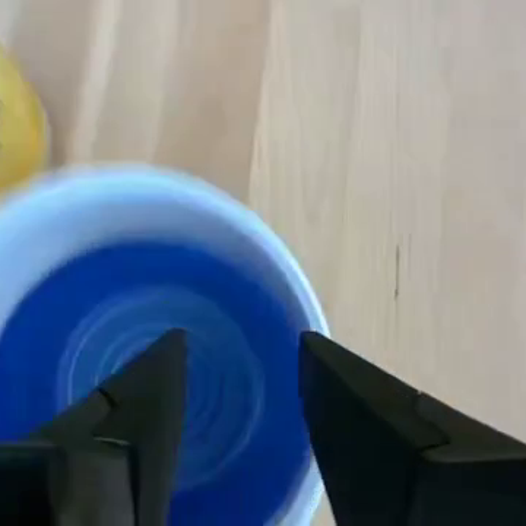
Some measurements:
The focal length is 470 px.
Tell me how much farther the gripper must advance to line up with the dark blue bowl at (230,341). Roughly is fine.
8 centimeters
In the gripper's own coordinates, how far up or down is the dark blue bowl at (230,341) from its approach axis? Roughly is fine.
down 4 centimeters
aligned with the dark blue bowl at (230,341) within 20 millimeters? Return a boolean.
false
